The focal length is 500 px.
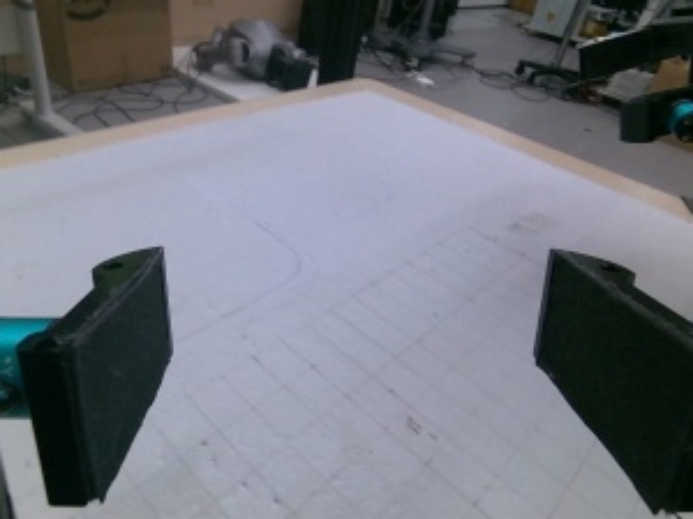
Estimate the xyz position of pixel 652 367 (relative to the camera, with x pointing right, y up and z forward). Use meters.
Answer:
(0.043, -0.015, 0.074)

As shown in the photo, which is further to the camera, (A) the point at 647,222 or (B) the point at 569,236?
(A) the point at 647,222

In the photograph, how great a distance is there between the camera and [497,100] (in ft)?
9.66

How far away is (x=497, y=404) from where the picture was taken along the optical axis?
0.26 m

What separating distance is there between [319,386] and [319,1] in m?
3.06

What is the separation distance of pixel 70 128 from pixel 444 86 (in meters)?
2.12

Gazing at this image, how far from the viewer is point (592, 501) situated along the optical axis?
8.88 inches

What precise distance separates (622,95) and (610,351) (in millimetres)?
3524

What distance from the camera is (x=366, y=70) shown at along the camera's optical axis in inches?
119.86

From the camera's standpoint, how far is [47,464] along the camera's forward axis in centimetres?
6.5

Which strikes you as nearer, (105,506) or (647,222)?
(105,506)

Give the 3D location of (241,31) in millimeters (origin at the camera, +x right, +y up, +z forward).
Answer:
(-526, 1137, 2438)

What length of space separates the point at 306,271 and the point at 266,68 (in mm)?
2340

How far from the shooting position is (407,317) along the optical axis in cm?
30.3

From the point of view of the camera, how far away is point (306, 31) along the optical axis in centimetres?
302.7

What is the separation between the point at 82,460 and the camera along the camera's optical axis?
6.5 cm

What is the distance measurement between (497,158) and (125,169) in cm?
36.1

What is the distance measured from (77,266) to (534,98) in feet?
10.70

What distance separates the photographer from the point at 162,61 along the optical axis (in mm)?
2360

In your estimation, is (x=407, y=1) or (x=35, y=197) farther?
(x=407, y=1)

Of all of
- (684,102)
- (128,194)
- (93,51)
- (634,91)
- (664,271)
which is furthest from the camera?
(634,91)

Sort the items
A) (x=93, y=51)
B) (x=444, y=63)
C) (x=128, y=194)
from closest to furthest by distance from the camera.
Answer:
(x=128, y=194) < (x=93, y=51) < (x=444, y=63)

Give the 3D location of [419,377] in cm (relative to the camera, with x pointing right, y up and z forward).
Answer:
(3.7, -6.1, 26.5)
